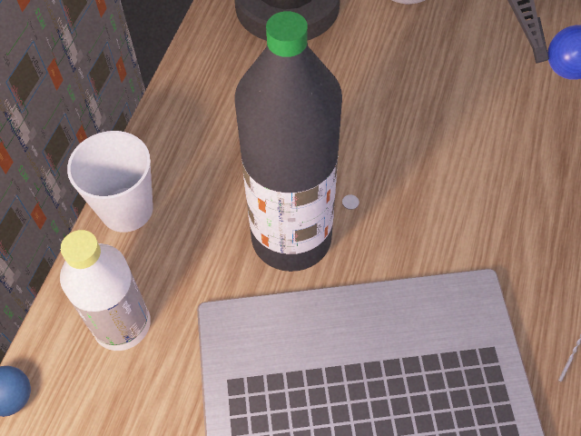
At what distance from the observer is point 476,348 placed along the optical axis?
2.359 ft

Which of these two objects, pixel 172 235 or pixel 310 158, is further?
pixel 172 235

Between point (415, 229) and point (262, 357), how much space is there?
22.2 centimetres

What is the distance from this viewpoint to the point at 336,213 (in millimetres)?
813

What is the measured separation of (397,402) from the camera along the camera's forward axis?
0.692 meters

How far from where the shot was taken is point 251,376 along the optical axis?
2.321 feet

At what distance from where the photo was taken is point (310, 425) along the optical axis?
2.240 feet

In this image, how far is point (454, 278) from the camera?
0.758 meters

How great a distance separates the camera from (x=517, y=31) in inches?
37.32

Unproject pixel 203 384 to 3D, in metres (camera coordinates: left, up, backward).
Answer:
(0.083, -0.160, -0.704)

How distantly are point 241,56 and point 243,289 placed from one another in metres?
0.324

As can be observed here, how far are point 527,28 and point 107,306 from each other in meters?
0.423

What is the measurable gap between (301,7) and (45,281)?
0.455 meters

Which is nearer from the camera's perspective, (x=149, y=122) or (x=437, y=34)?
(x=149, y=122)

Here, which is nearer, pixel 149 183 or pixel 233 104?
pixel 149 183

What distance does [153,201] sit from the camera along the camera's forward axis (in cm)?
82.4

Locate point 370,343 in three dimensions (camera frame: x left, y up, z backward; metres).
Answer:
(-0.079, -0.124, -0.723)
